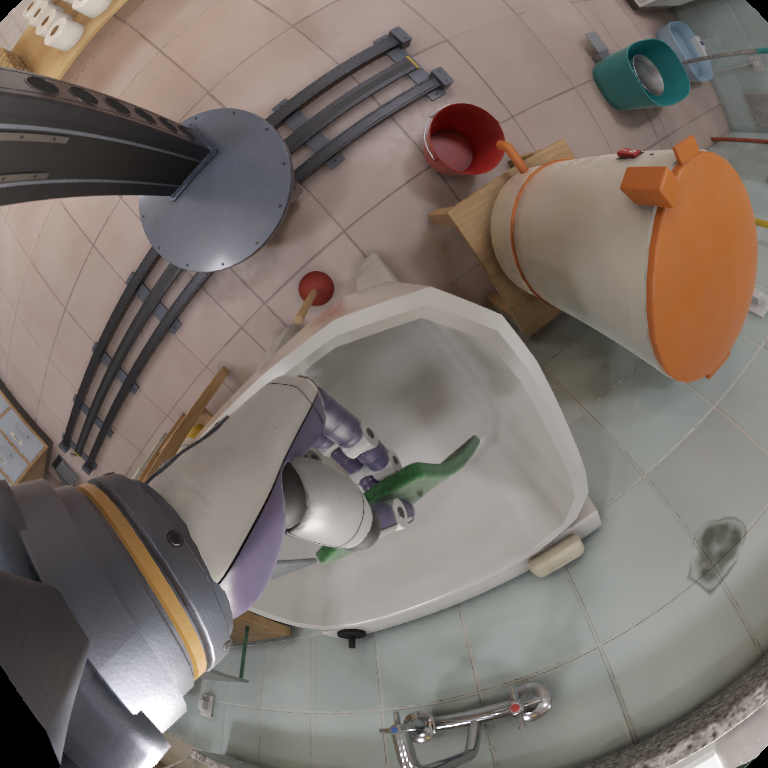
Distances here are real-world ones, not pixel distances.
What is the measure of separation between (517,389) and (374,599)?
1.552 ft

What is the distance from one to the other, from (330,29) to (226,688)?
2.119 meters

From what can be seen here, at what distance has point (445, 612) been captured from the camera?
47.6cm

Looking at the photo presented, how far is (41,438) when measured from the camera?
1146mm

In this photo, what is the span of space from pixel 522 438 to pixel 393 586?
34.7 centimetres

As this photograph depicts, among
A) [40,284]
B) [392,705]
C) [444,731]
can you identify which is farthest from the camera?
[40,284]

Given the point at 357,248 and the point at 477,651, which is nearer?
the point at 477,651

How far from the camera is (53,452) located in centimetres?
126.4

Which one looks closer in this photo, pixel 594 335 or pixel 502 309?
pixel 594 335

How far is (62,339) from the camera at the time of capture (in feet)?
3.141

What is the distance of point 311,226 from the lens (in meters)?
0.921

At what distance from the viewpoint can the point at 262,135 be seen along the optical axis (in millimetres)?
565

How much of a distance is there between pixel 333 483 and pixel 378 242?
0.997 meters

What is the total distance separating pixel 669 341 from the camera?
28.9 cm

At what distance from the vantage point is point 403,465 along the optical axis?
0.581 m

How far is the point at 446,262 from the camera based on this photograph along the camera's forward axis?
1015mm

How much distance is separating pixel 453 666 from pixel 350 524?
0.527 meters

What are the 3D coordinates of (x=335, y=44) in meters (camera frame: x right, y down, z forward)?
(-0.158, -1.104, 0.599)

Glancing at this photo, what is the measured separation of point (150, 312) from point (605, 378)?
1450 mm

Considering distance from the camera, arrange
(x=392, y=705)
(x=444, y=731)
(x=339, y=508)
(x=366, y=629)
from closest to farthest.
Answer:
(x=339, y=508)
(x=444, y=731)
(x=392, y=705)
(x=366, y=629)

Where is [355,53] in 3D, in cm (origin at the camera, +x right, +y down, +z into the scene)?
(-9.2, -106.8, 62.5)

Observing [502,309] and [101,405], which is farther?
[101,405]

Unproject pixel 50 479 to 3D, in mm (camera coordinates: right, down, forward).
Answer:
(-2448, 701, 1327)
